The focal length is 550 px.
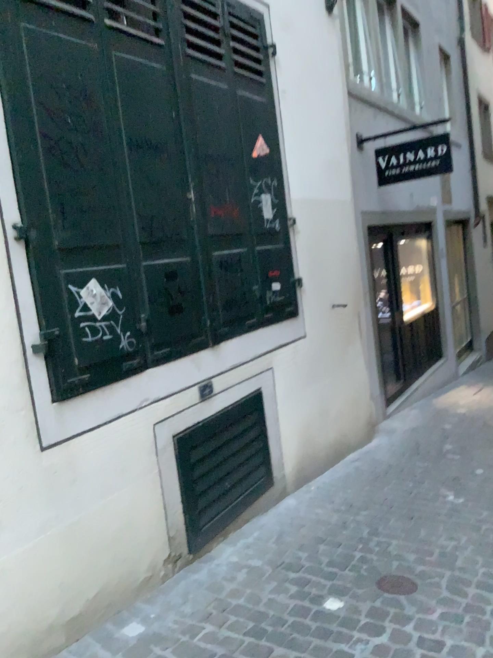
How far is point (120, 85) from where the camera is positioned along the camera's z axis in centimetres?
248

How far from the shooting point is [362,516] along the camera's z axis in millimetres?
3311

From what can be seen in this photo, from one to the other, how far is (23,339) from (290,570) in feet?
5.53

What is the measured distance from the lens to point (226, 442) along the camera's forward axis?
3158mm

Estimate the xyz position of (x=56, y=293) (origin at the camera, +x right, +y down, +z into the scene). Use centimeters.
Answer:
(-74, -11, 216)

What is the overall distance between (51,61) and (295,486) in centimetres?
291

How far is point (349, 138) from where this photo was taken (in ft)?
15.8

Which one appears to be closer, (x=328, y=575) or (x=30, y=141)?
(x=30, y=141)

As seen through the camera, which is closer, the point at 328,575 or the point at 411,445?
the point at 328,575

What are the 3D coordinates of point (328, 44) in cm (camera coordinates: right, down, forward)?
(69, -229, 453)

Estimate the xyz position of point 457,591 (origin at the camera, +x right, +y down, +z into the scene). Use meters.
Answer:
(0.95, 1.21, 2.47)

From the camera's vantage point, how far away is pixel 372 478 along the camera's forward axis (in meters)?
4.01

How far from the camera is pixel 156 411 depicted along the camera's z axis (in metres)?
2.65

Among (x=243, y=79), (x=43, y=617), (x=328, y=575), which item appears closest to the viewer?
(x=43, y=617)

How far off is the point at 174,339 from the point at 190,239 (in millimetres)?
543

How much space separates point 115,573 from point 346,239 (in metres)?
3.25

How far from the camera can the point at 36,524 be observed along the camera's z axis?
204 centimetres

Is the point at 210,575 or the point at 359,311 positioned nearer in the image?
the point at 210,575

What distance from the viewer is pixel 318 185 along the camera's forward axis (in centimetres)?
423

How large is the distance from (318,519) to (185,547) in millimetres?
909

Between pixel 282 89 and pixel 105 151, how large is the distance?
1.89 metres

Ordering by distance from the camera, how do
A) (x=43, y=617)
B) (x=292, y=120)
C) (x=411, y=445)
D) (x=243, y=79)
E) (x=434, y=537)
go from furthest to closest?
(x=411, y=445) → (x=292, y=120) → (x=243, y=79) → (x=434, y=537) → (x=43, y=617)

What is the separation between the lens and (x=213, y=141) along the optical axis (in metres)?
3.11
